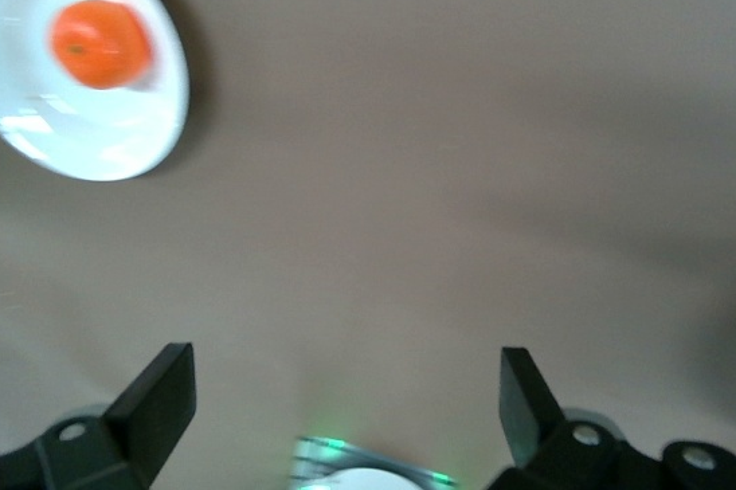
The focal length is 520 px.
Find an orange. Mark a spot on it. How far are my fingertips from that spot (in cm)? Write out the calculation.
Where the fingertips would meet: pixel (352, 359), depth ≈ 16.4 cm
Orange: pixel (101, 43), depth ≈ 41.2 cm
Ahead = object depth − fingertip depth = 41.2 − 16.4 = 24.8 cm
Right of the fingertips ≈ -21.7 cm
Down from the fingertips ≈ -16.1 cm
Straight-line distance = √(ahead² + right² + down²) = √(24.8² + (-21.7)² + (-16.1)²) = 36.7 cm
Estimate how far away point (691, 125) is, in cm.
40.9
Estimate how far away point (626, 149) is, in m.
0.425
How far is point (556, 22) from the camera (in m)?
0.396
